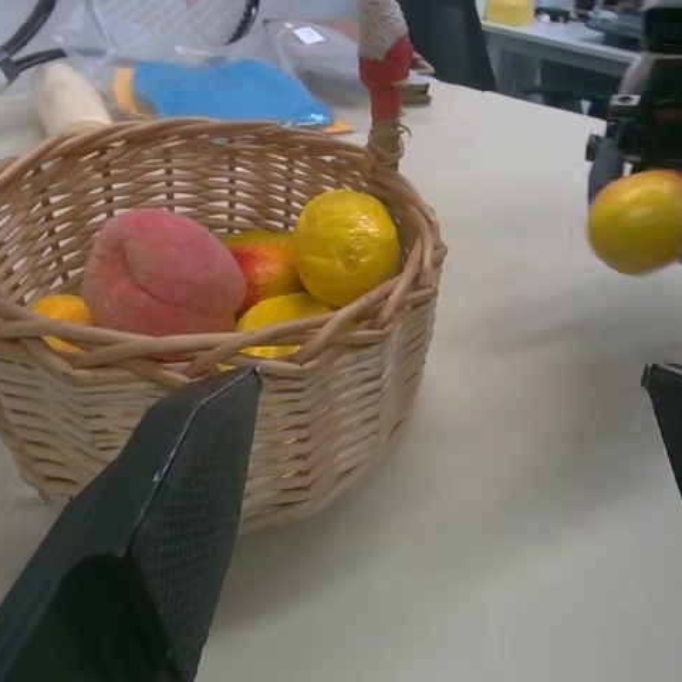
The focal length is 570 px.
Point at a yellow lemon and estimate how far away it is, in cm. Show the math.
Location: (344, 242)
Edges: (297, 267), (391, 220)
Apparent span = √((391 - 297)² + (267 - 220)²) = 105 px
Physical span ≈ 4.6 cm
Distance = focal length · physical span / apparent span = 570 · 4.6 / 105 = 25.0 cm
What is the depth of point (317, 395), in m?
0.192
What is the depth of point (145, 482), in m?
0.062
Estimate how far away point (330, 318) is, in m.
0.174
